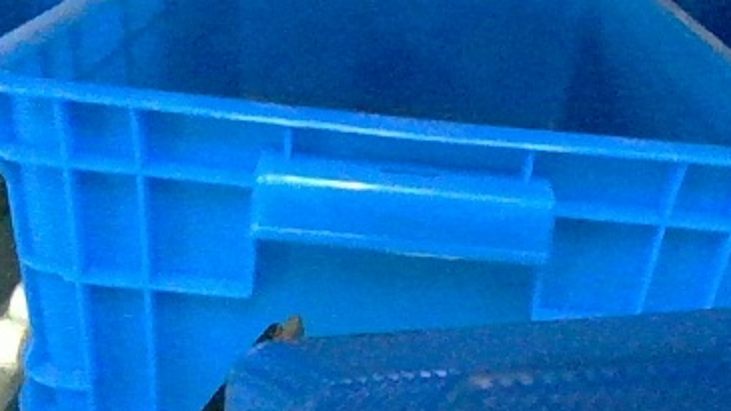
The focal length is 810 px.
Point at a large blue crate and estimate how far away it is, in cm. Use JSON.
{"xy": [399, 135], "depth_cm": 26.2}
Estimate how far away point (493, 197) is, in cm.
26.4
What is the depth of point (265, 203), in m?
0.265
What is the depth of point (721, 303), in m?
0.308
